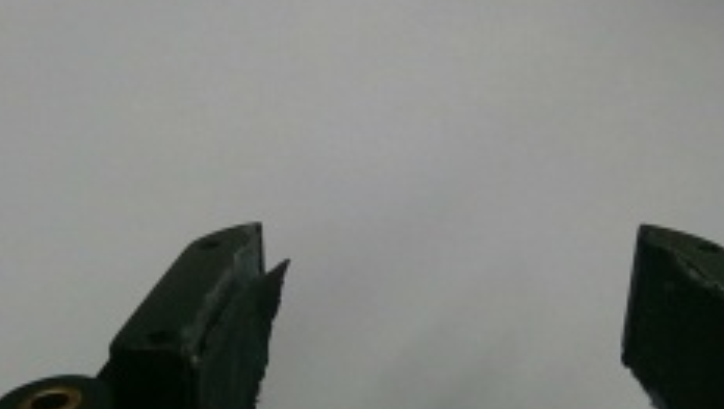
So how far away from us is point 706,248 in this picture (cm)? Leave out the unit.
9.0
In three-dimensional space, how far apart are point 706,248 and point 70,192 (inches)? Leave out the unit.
7.3
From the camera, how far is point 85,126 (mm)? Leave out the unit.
231
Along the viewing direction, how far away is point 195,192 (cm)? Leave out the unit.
21.7
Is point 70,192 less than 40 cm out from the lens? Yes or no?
yes
